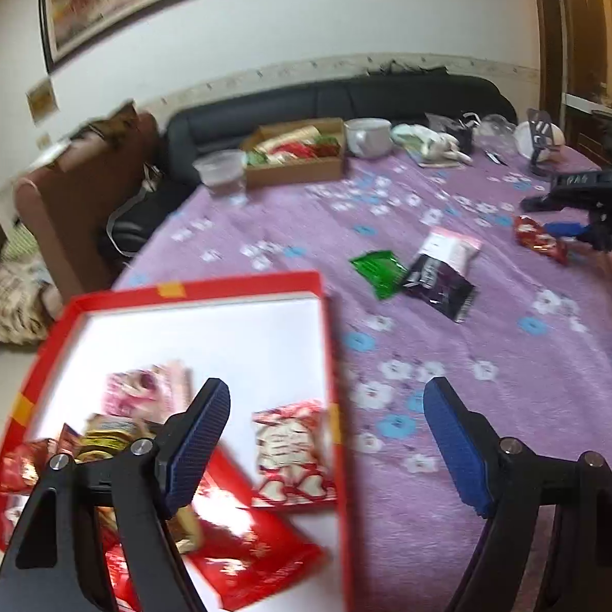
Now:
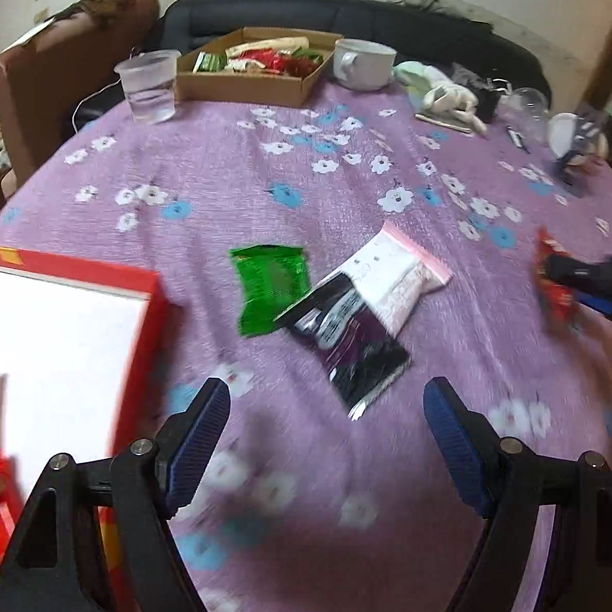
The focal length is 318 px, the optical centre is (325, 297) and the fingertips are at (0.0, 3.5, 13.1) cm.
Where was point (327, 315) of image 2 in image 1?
[423, 272]
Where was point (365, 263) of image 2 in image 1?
[430, 249]
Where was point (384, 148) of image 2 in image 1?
[410, 190]
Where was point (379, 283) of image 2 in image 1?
[443, 255]
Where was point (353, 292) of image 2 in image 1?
[432, 259]
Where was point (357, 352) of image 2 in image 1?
[447, 289]
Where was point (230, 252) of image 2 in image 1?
[349, 262]
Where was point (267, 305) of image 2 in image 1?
[388, 277]
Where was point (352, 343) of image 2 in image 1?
[443, 283]
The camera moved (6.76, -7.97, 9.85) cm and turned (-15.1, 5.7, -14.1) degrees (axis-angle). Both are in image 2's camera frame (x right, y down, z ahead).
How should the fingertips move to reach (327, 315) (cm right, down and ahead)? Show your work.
Same point in image 1: (423, 272)
Lens distortion: small
Without the rotation = (423, 272) rotated by (15.1, -5.7, 14.1) degrees = (407, 209)
Parallax in y = 209 - 315 = -106 px
Pixels from centre = 209 - 297 = -88 px
Depth = (focal length · move down - pixels from centre · move ahead) / parallax = (318 · (-7.97) - (-88) · 9.85) / (-106) = (-2534.46 - (-866.8)) / (-106) = -1667.66 / (-106) = 15.7 cm
Right of the camera = (x - centre x) · depth / focal length = (327 - 325) · 15.7 / 318 = 0.1 cm
Down from the camera = (y - centre y) · depth / focal length = (315 - 297) · 15.7 / 318 = 0.9 cm
From the fingertips = (right, down, depth) - fingertips = (0.1, 0.9, 15.7) - (0.0, 3.5, 13.1) = (0.1, -2.6, 2.6) cm
Would closing now pinch that exact spot? no
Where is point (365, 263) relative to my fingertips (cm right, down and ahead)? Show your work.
Same point in image 1: (430, 249)
Lens distortion: small
Without the rotation = (430, 249) rotated by (15.1, -5.7, 14.1) degrees = (421, 187)
Parallax in y = 187 - 263 = -76 px
Pixels from centre = 187 - 297 = -110 px
Depth = (focal length · move down - pixels from centre · move ahead) / parallax = (318 · (-7.97) - (-110) · 9.85) / (-76) = (-2534.46 - (-1083.5)) / (-76) = -1450.96 / (-76) = 19.1 cm
Right of the camera = (x - centre x) · depth / focal length = (365 - 325) · 19.1 / 318 = 2.4 cm
Down from the camera = (y - centre y) · depth / focal length = (263 - 297) · 19.1 / 318 = -2.0 cm
From the fingertips = (right, down, depth) - fingertips = (2.4, -2.0, 19.1) - (0.0, 3.5, 13.1) = (2.4, -5.5, 6.0) cm
Would closing now pinch that exact spot? no
